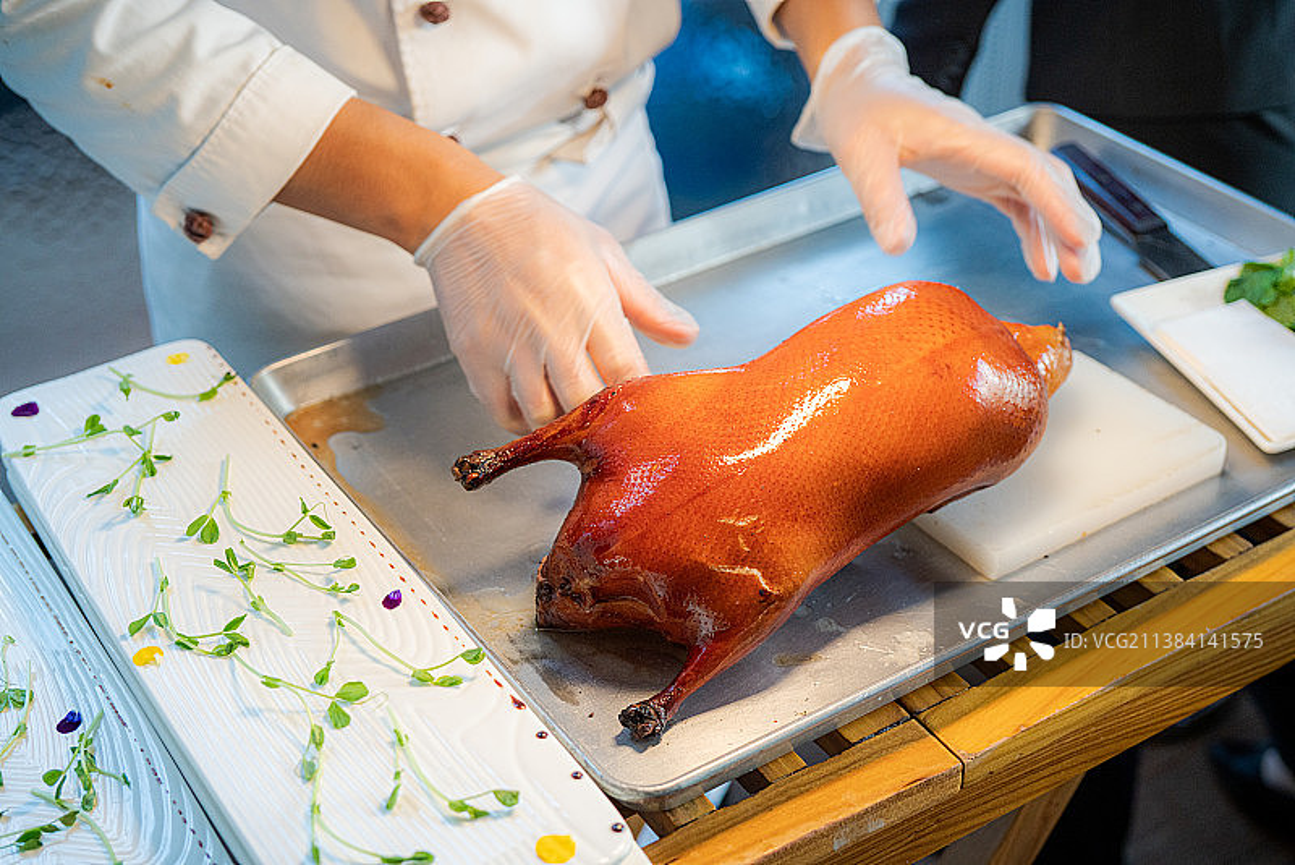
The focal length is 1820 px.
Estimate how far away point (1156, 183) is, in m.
1.349
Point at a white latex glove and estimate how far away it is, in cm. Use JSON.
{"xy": [941, 151], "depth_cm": 119.0}
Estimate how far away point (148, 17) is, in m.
1.069
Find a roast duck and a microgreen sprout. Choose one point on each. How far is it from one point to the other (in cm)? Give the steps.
Roast duck: at (779, 472), depth ≈ 93.6 cm
Microgreen sprout: at (408, 666), depth ≈ 89.9 cm
Offset across the image ≈ 20.8 cm
Depth offset = 93.6 - 89.9 = 3.7 cm
Distance = √(offset across the image² + depth offset²) = √(20.8² + 3.7²) = 21.1 cm
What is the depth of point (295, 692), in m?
0.883
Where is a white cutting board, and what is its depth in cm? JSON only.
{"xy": [1080, 472], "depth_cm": 105.9}
